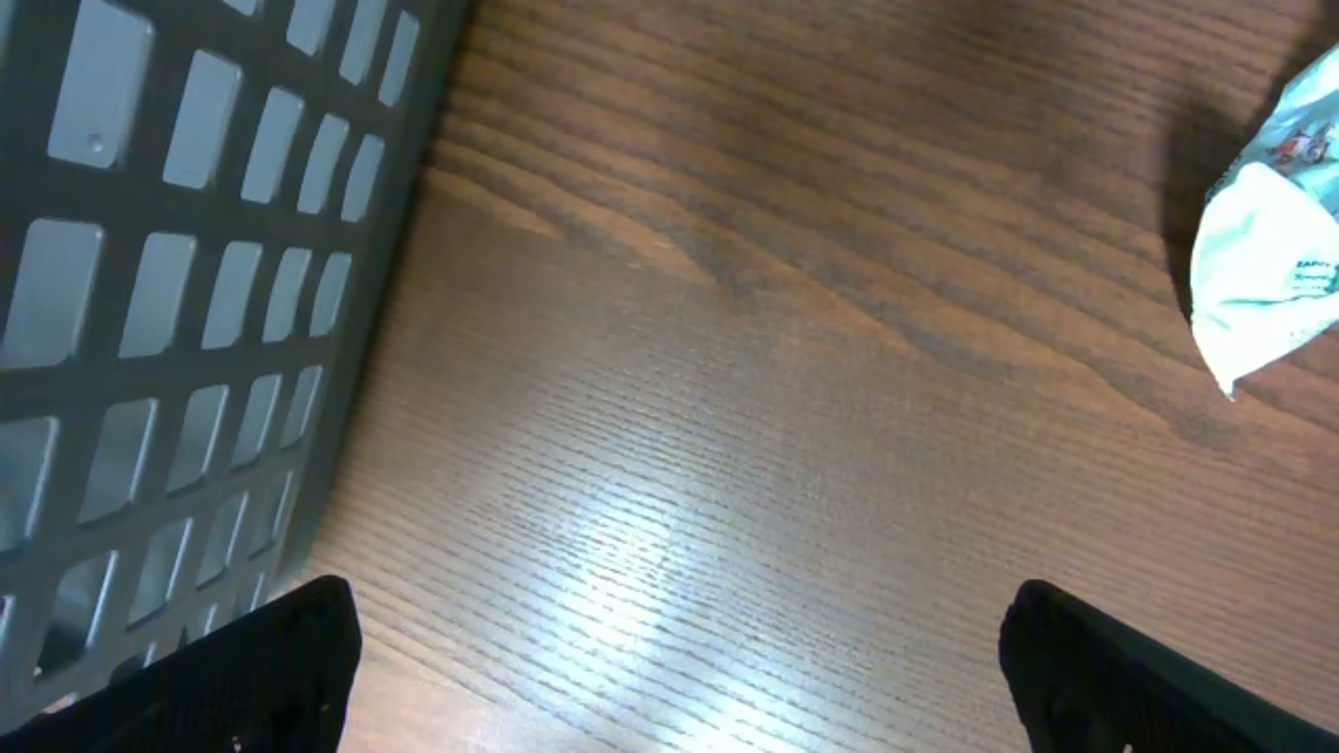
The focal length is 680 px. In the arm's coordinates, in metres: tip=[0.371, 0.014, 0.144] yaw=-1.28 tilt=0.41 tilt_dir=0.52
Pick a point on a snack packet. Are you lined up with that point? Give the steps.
Snack packet: pixel (1266, 243)
Going straight down, the gripper lands at: (715, 448)
Gap right in the picture ~ 0.160 m
Gap up in the picture ~ 0.069 m
Picture right, in the arm's axes = (cos(yaw), sin(yaw)) = (cos(-1.28), sin(-1.28)) = (0.287, -0.958)
Picture up, in the arm's axes = (-sin(yaw), cos(yaw)) = (0.958, 0.287)
Move = gap right * picture right + gap up * picture up = 0.160 * (0.287, -0.958) + 0.069 * (0.958, 0.287) = (0.112, -0.133) m
Target = tip + move = (0.371, 0.014) + (0.112, -0.133) = (0.483, -0.119) m
Distance to move = sqrt(0.112**2 + (-0.133)**2) = 0.174 m
Lined up (within 0.02 m)? 0.174 >= 0.02, so no
